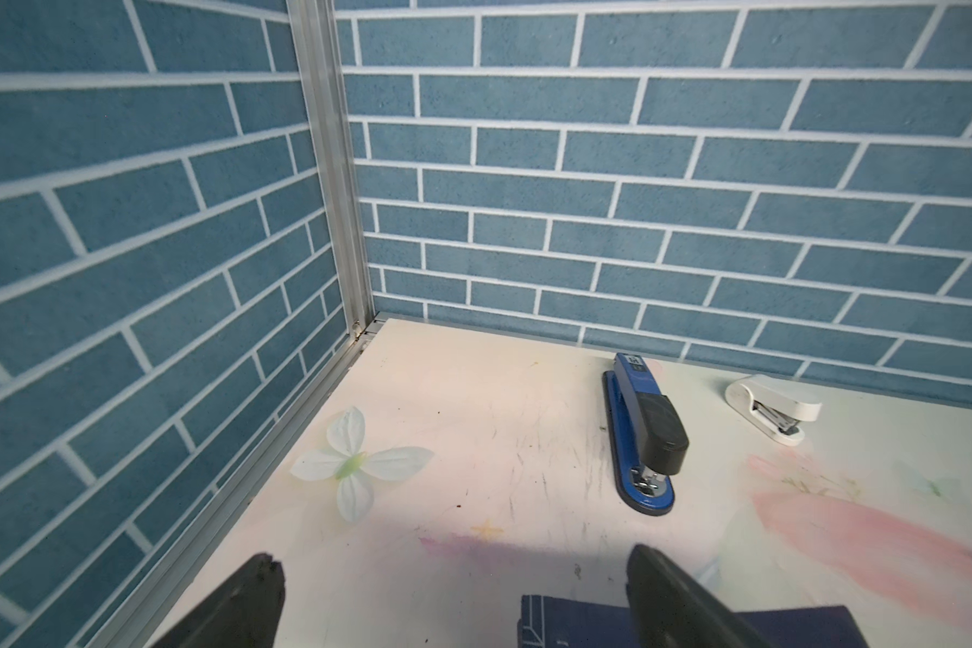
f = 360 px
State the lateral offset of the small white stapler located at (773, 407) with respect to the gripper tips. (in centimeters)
right 28.3 cm
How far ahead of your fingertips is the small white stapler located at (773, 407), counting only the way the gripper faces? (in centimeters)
20.3 cm
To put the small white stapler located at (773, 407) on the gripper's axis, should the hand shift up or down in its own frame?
down
